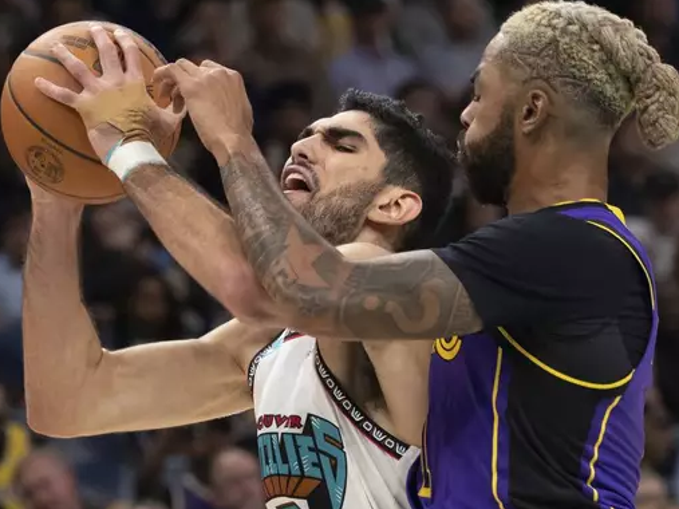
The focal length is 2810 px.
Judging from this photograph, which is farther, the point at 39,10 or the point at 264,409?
the point at 39,10

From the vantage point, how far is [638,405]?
20.8ft

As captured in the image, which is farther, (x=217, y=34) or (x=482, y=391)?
(x=217, y=34)

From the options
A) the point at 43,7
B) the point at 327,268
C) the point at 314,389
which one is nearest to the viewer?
the point at 327,268

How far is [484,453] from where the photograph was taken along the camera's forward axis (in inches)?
244

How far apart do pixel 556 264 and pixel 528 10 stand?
0.85m

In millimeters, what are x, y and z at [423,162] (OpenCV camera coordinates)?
(230, -251, 7664)

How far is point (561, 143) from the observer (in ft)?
20.7

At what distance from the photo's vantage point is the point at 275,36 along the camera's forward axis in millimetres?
19533

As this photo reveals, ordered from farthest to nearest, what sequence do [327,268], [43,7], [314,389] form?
[43,7] > [314,389] > [327,268]

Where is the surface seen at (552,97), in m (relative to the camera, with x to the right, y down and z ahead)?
(0.48, -0.35, 6.26)

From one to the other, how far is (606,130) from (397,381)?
31.5 inches

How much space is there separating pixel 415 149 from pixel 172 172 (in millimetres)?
1514

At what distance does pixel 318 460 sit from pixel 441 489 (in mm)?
712

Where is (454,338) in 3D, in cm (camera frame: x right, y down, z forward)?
(26, 19, 645)

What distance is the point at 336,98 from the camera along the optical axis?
64.1 ft

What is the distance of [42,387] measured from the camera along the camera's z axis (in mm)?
7877

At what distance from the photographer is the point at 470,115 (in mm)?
6494

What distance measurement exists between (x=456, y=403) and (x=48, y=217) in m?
1.79

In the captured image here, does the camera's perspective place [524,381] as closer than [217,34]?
Yes

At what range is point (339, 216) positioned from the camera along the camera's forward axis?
24.1 ft

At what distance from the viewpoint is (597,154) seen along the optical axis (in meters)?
6.40

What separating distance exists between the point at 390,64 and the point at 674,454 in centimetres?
484
